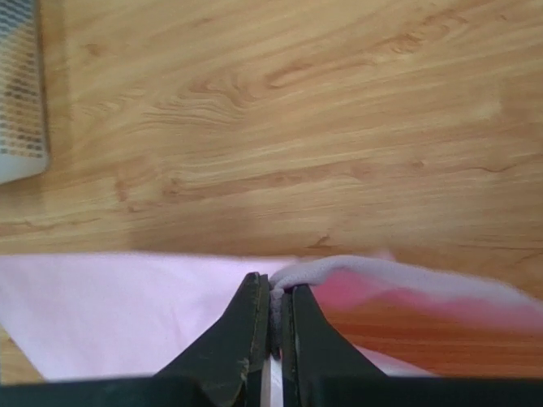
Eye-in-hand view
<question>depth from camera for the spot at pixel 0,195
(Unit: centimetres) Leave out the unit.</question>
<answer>79.7</answer>
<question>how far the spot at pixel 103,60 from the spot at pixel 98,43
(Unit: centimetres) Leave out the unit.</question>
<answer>2.5</answer>
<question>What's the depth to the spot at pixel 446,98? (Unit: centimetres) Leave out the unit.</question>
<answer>40.7</answer>
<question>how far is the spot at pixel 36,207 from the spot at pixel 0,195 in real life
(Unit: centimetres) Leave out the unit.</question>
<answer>9.9</answer>
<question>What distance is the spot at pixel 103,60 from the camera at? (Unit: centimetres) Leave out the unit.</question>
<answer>65.2</answer>
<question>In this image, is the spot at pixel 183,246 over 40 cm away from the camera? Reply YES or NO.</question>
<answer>YES.</answer>
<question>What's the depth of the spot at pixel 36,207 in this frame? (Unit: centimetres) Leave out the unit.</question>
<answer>74.1</answer>
